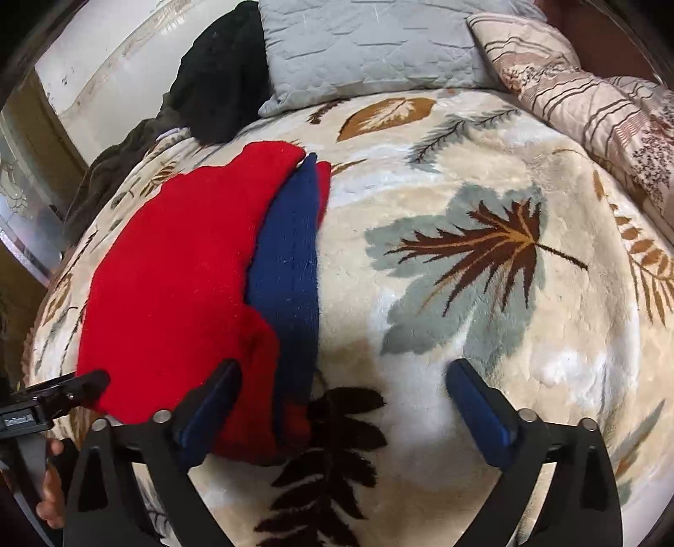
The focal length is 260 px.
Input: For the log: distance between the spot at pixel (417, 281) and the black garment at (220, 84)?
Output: 0.521 meters
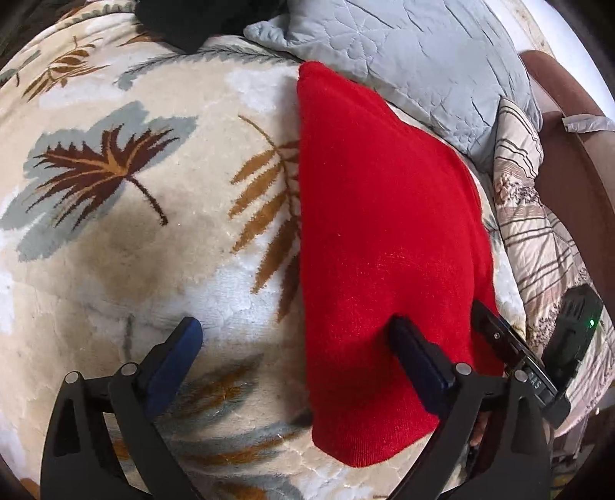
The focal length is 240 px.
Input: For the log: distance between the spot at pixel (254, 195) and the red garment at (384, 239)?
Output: 0.082 meters
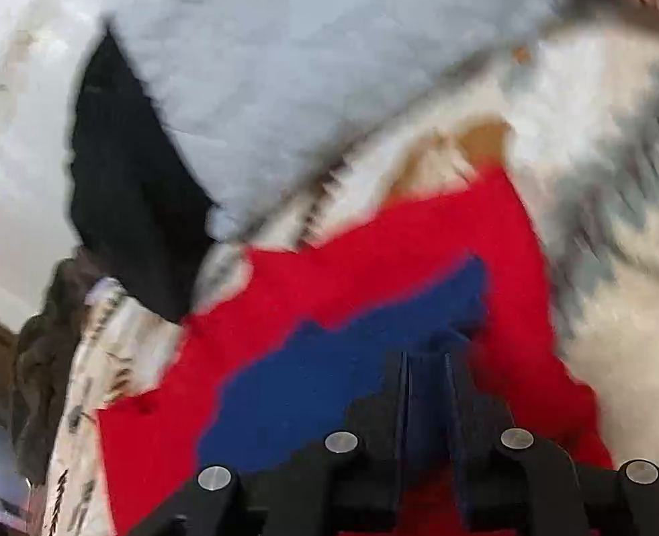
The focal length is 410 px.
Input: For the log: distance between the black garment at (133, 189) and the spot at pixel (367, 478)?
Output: 0.425 meters
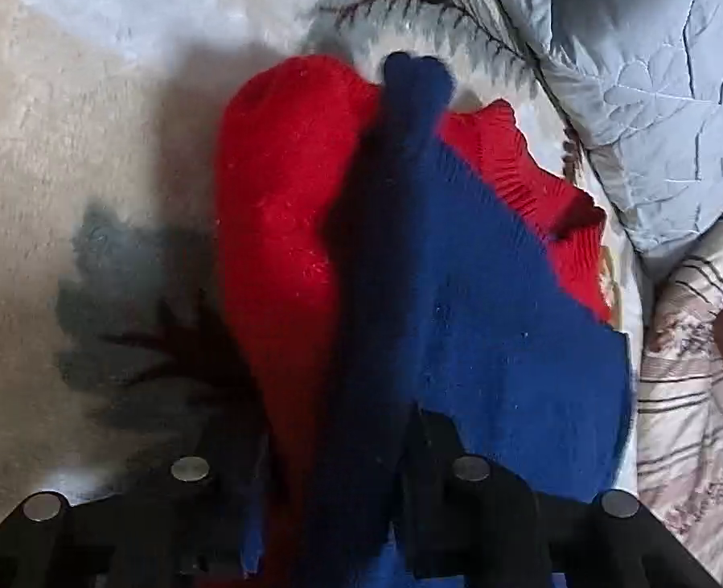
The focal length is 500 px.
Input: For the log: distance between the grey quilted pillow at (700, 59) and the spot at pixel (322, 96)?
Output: 0.323 meters
